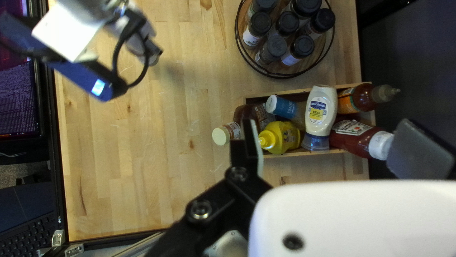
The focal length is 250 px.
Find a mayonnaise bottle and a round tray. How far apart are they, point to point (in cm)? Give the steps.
Mayonnaise bottle: pixel (322, 100), depth: about 50.8 cm
Round tray: pixel (273, 71), depth: about 61.5 cm
Offset in the image plane: about 11.4 cm
Depth offset = 61.5 - 50.8 = 10.7 cm
Straight-line distance = sqrt(offset in the image plane^2 + depth offset^2) = sqrt(11.4^2 + 10.7^2) = 15.6 cm
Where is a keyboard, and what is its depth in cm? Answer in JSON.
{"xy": [27, 238], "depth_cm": 74.6}
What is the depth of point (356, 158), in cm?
66.1
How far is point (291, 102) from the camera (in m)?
0.549
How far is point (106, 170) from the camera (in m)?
0.597
